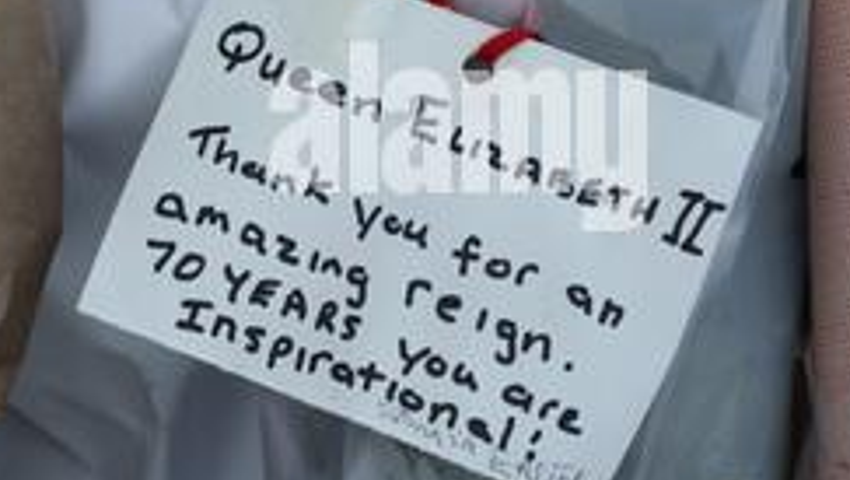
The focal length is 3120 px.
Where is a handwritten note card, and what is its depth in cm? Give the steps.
Position in the image: (418, 225)
Edge pixels: (152, 134), (690, 310)
Apparent size = sqrt((690 - 152)^2 + (310 - 134)^2) = 566 px
Physical size: about 15.1 cm
Distance = focal length * physical size / apparent size = 3120 * 15.1 / 566 = 83.2 cm
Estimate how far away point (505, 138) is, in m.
0.826
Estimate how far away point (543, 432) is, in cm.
82.4
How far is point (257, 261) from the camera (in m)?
0.838
